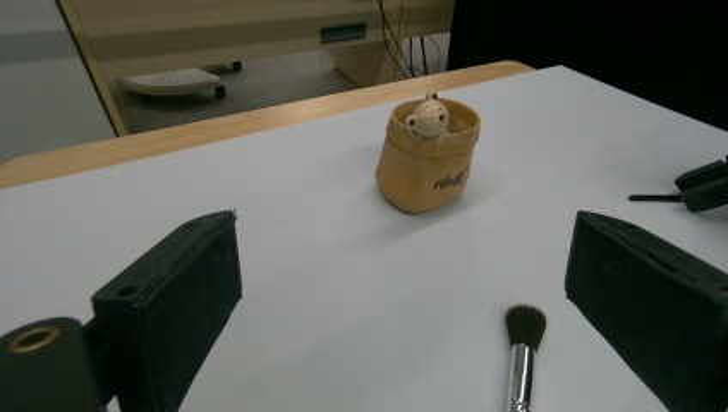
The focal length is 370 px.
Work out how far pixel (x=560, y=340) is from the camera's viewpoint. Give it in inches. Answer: 9.6 in
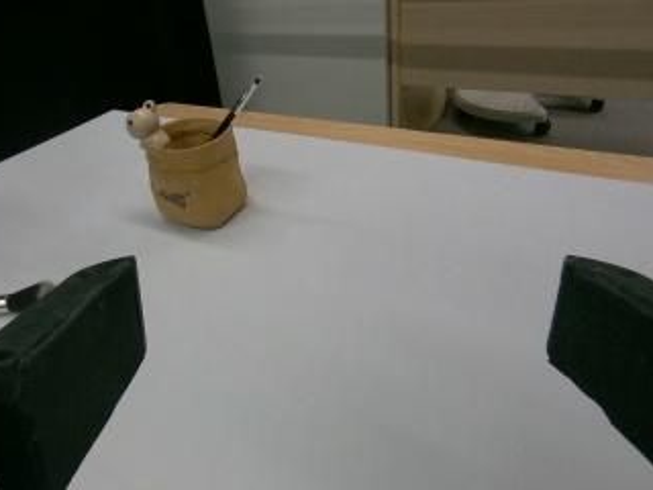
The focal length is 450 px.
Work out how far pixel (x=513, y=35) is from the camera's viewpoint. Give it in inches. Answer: 51.0 in
